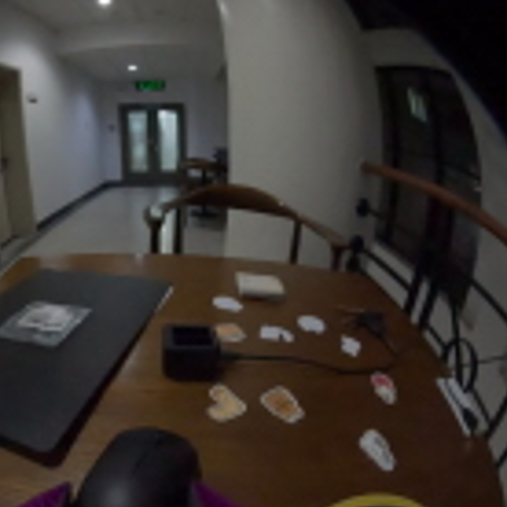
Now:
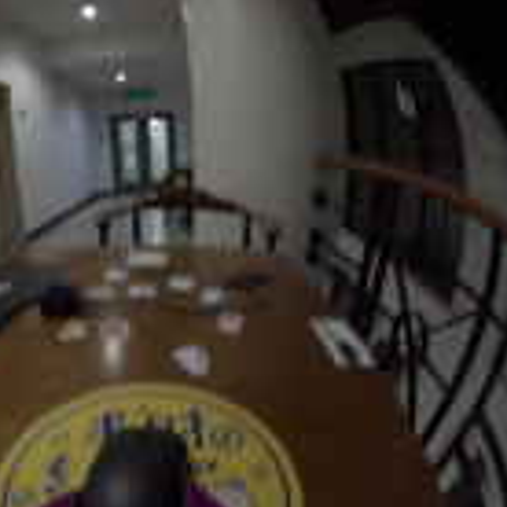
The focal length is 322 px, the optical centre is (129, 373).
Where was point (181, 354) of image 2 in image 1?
[365, 442]
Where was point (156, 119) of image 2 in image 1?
[166, 110]
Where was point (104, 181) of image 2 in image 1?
[113, 171]
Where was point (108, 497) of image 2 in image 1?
moved
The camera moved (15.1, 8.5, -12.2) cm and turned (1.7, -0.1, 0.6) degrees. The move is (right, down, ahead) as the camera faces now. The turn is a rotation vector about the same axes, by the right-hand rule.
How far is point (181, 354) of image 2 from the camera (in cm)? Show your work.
Match in image 1: (365, 442)
Lens distortion: too large to triangulate
Depth ≈ 33.5 cm
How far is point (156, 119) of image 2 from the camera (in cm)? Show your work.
Match in image 1: (166, 110)
Lens distortion: too large to triangulate
Depth ≈ 500.3 cm
